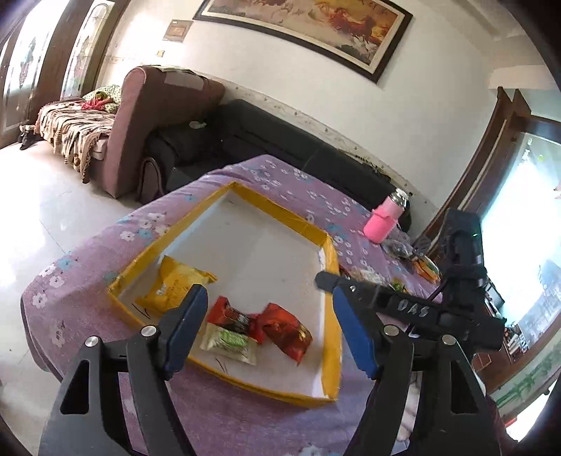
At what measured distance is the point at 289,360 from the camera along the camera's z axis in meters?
0.21

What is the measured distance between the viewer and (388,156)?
1631 millimetres

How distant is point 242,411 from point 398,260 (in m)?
0.67

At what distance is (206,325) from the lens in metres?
0.19

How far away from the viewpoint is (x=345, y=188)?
1.61m

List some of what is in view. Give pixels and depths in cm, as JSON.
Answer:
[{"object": "smaller red wrapper", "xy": [230, 314], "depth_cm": 21.1}, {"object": "flowered purple cloth", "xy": [245, 414], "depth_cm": 14.0}, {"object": "shallow white tray", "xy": [267, 246], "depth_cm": 36.0}, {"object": "yellow packet", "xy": [175, 286], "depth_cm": 18.8}]

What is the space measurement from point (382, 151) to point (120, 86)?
9.296 ft

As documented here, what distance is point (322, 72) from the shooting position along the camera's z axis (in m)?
1.43

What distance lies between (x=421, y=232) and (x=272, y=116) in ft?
5.78

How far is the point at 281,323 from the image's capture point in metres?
0.22

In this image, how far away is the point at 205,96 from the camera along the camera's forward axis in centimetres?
139.6

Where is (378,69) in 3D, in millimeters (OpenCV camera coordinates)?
(924, -1365, 1279)

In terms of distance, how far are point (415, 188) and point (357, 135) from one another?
0.74m

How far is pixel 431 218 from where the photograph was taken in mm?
1707

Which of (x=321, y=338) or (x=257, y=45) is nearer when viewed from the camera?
(x=321, y=338)

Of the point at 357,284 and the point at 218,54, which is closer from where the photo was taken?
the point at 357,284

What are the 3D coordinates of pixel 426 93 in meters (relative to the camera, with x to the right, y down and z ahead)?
(1.390, -1.212, 1.246)

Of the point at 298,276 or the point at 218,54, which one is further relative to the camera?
the point at 218,54
